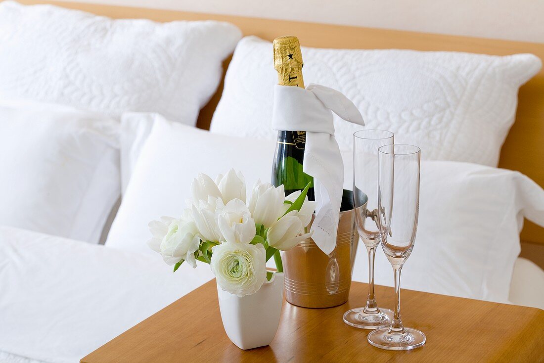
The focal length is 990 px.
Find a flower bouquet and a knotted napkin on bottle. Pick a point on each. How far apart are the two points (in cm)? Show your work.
Flower bouquet: at (238, 248), depth ≈ 110.9 cm
Knotted napkin on bottle: at (317, 147), depth ≈ 123.5 cm
Difference across the image ≈ 15.1 cm
Depth difference = 123.5 - 110.9 = 12.6 cm
Total distance = sqrt(difference across the image^2 + depth difference^2) = sqrt(15.1^2 + 12.6^2) = 19.7 cm
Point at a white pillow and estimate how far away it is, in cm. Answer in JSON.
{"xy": [390, 96], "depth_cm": 183.5}
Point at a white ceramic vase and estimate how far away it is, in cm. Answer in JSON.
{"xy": [253, 314], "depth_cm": 116.6}
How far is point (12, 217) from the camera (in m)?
2.00
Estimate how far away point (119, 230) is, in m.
1.88
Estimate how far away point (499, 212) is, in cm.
166.3
